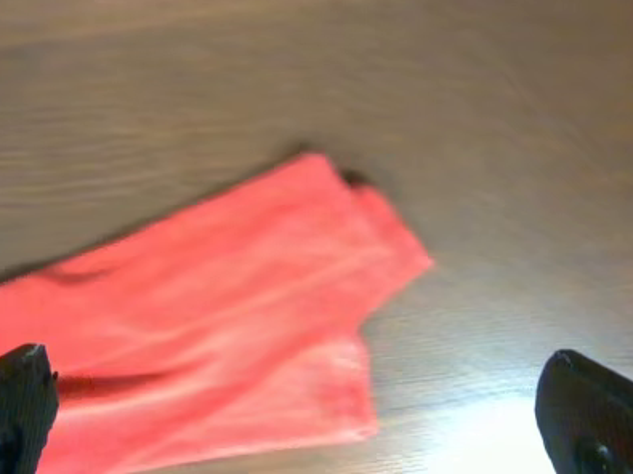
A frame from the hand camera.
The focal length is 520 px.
How far ahead of your fingertips is the red-orange cloth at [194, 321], counting only the way the gripper faces, in cm? Round it. Spell it out.
Nineteen centimetres
Left or right: where is the red-orange cloth relative to the jaws?
Left
